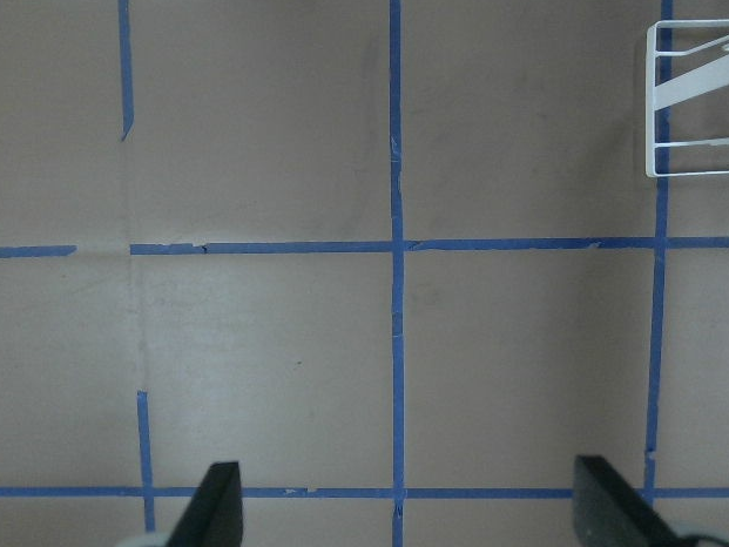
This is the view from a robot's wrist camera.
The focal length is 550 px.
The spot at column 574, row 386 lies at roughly 20.5 inches from the camera.
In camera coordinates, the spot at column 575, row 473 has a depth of 5.6 inches.
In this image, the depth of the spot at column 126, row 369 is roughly 20.8 inches.
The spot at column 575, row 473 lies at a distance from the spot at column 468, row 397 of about 15.3 inches.
